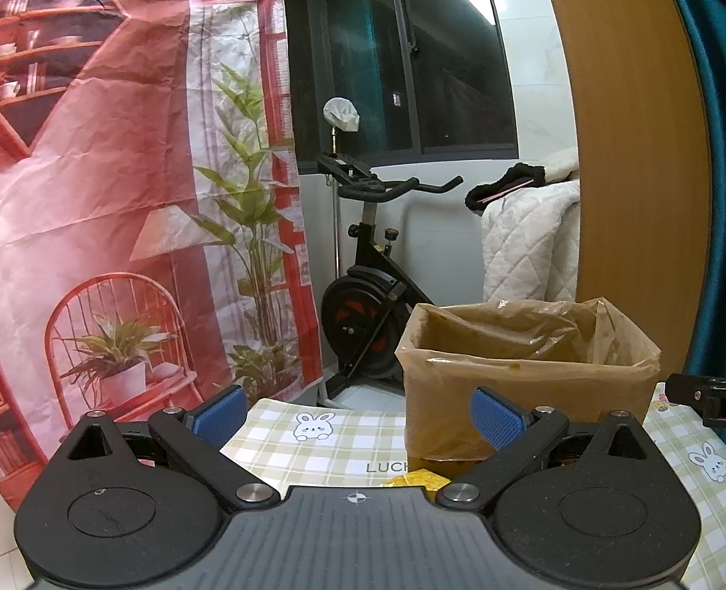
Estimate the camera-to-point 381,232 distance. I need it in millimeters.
1463 millimeters
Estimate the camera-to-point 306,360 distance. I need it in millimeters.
1194 millimeters
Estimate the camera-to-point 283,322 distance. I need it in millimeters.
1104 millimeters
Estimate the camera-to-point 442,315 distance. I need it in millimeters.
480 millimeters
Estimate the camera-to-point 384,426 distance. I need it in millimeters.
558 millimeters
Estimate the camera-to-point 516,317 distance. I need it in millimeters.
464 millimeters
